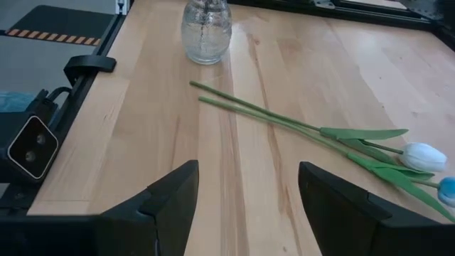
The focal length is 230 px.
- tool tip to the green stem located at (x=365, y=142) along axis: 18 centimeters
- the green stem located at (x=365, y=142) lateral side: right
